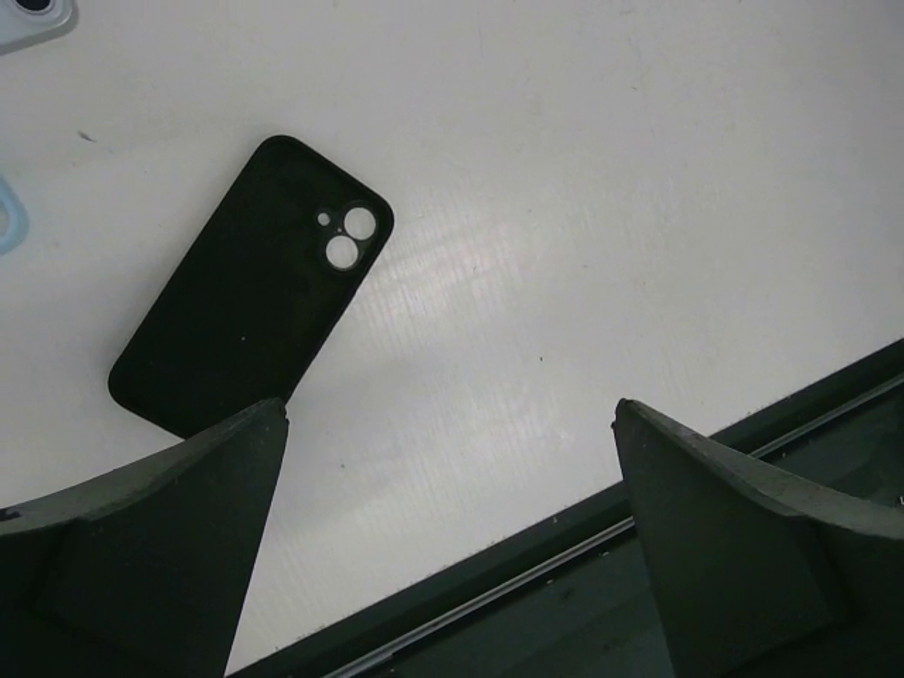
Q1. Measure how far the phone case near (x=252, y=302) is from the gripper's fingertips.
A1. ~160 mm

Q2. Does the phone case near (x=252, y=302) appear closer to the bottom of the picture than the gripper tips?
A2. no

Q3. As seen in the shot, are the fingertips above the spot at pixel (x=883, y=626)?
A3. yes

